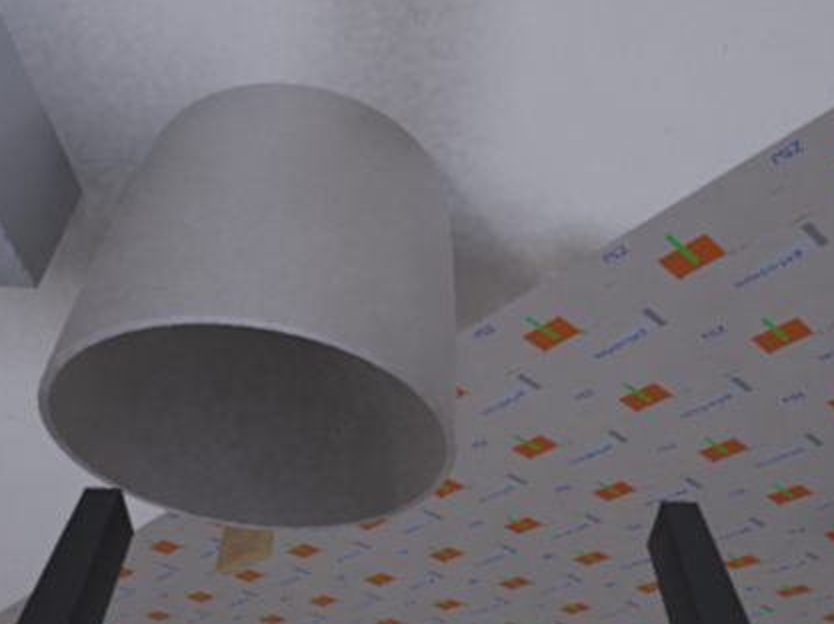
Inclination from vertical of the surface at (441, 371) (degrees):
1 degree
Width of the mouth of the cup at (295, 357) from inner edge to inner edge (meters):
0.08 m
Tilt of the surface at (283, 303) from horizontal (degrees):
90 degrees
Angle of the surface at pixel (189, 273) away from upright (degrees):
0 degrees
